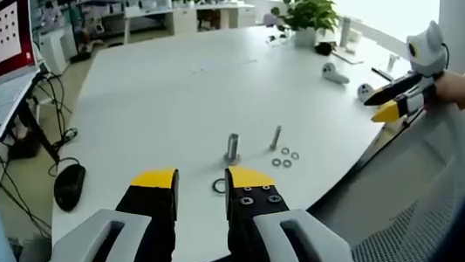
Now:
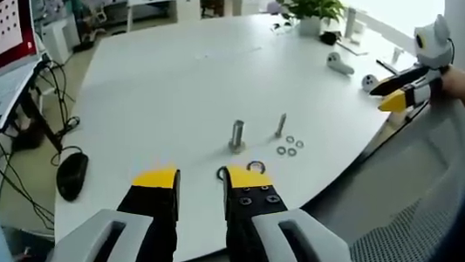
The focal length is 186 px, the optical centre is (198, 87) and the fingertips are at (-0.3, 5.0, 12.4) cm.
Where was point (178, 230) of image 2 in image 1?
[176, 230]
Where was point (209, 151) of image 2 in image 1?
[205, 162]
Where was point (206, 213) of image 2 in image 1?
[204, 223]
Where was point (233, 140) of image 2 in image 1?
[228, 153]
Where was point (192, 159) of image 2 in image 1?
[189, 168]
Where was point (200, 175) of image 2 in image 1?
[197, 186]
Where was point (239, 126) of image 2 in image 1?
[234, 139]
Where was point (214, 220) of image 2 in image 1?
[212, 230]
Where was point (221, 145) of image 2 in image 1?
[216, 157]
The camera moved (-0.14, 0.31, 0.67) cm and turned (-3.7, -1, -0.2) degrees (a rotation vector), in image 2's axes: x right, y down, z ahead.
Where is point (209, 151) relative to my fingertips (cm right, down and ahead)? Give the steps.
Match in image 1: (205, 162)
Lens distortion: small
Corrected for the turn = (205, 162) rotated by (3.7, 1, 0.2) degrees = (208, 148)
Disparity in y = 148 - 151 = -3 px, too small to triangulate
Depth by eye: about 34.3 cm
Right of the camera: about 2.1 cm
Down from the camera: about 12.3 cm
Offset = (right, down, depth) - fingertips = (2.1, 12.3, 34.3) - (-0.3, 5.0, 12.4) = (2.4, 7.3, 21.9) cm
Is that point where the fingertips would close? no
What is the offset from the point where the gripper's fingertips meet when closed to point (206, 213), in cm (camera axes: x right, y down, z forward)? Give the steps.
Match in image 1: (204, 223)
Lens distortion: too large to triangulate
Depth by eye: about 23.9 cm
Right of the camera: about 1.2 cm
Down from the camera: about 19.4 cm
Offset = (right, down, depth) - fingertips = (1.2, 19.4, 23.9) - (-0.3, 5.0, 12.4) = (1.5, 14.4, 11.5) cm
Is that point where the fingertips would close? no
